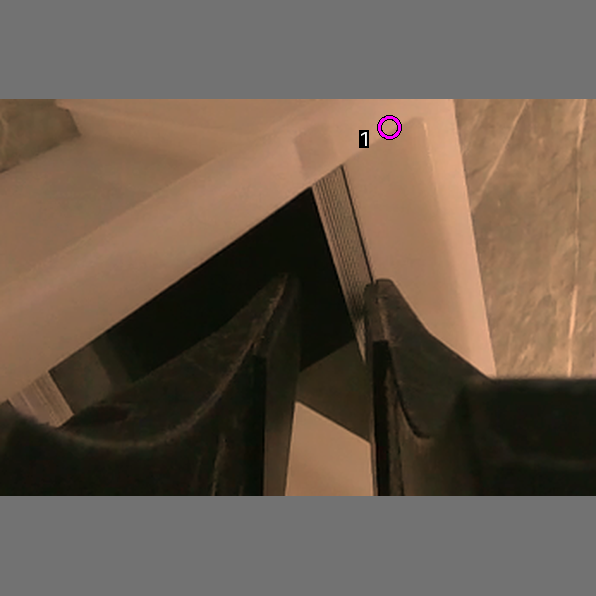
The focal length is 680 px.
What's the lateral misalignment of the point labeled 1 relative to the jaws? right: 0.008 meters
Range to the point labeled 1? 0.119 meters
